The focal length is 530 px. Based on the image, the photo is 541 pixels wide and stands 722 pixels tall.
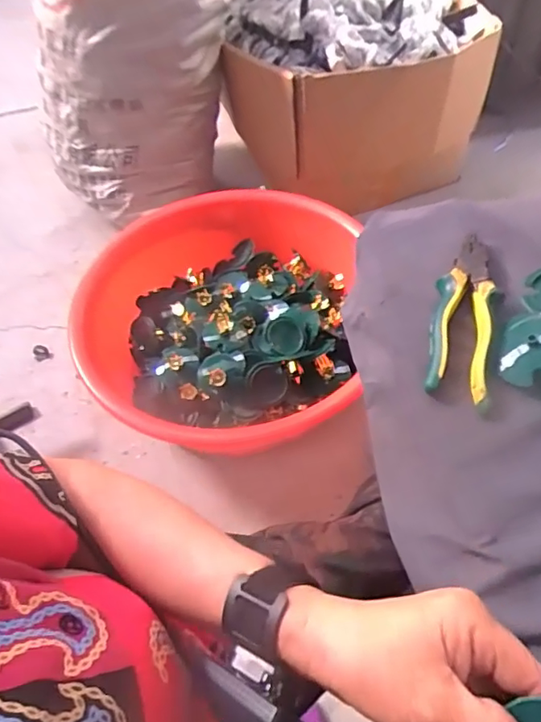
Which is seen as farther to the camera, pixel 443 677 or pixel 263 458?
pixel 263 458

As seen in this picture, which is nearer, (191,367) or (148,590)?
(148,590)

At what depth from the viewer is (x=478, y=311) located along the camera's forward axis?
0.477 m

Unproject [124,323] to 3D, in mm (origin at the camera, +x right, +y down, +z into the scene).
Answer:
(-291, -75, 1051)

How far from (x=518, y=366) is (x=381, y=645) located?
32.3cm

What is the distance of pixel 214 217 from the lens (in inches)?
43.15

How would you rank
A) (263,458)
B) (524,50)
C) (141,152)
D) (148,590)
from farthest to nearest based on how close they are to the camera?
1. (524,50)
2. (141,152)
3. (263,458)
4. (148,590)

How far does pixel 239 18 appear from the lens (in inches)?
44.60

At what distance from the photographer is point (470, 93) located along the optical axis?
42.07 inches

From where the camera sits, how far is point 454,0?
113.1 cm

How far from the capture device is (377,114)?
1.071 m

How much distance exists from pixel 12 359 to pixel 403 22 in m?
1.057

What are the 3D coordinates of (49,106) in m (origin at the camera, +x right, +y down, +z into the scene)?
(-0.458, -0.526, 1.093)

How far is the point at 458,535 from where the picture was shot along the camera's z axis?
38.5 cm

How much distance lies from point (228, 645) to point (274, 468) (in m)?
0.705

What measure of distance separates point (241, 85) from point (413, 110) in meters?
0.399

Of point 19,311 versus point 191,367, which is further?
point 19,311

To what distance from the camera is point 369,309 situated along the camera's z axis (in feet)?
1.726

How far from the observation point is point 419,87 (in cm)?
101.9

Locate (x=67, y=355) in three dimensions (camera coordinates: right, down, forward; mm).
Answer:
(-425, -11, 1101)

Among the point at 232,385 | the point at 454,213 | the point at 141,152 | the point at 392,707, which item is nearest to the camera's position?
the point at 392,707

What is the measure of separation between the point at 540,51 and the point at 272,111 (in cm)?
71.1

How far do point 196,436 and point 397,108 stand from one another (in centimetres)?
76.8
